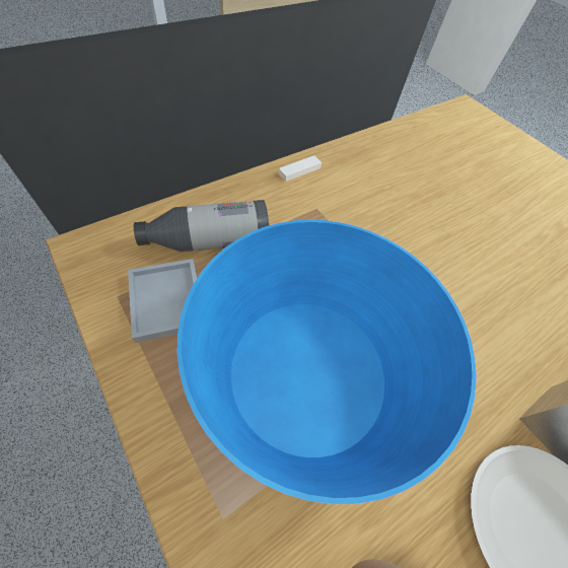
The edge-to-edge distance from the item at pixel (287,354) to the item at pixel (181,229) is 7cm.
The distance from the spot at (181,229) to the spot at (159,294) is 8cm.
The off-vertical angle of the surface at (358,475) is 18°.
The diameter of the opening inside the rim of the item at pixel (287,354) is 24cm.
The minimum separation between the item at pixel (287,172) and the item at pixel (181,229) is 10cm.
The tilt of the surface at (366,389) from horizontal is 0°.
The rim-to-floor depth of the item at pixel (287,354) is 11cm.
